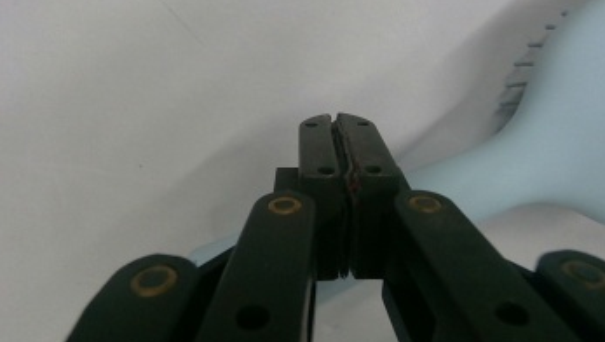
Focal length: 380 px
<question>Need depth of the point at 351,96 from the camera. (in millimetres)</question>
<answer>around 129 mm</answer>
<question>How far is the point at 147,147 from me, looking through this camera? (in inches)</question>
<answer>around 5.1 in</answer>
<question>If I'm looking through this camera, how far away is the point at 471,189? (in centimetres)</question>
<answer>around 10.3 cm</answer>
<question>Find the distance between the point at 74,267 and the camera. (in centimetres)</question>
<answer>around 13.0 cm</answer>
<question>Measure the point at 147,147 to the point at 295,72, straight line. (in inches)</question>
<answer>around 2.2 in</answer>
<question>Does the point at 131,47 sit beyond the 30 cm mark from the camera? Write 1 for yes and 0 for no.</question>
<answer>0</answer>
